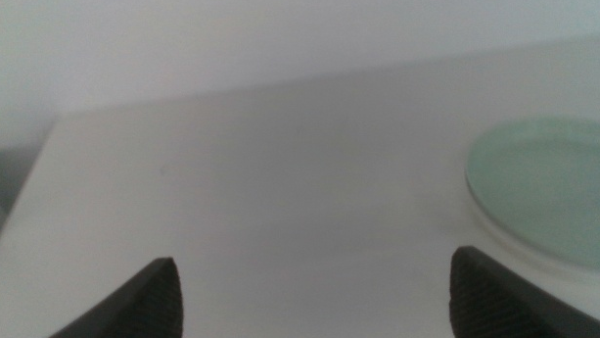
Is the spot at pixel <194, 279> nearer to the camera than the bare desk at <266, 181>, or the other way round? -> The spot at pixel <194, 279>.
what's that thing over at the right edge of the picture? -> a pale green, rounded dish or lid
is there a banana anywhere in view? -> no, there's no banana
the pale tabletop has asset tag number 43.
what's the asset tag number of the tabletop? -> 43
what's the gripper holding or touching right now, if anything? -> the gripper doesn't seem to be holding anything.
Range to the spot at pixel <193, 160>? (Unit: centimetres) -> 49.1 cm.
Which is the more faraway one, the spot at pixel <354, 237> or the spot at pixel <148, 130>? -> The spot at pixel <148, 130>.
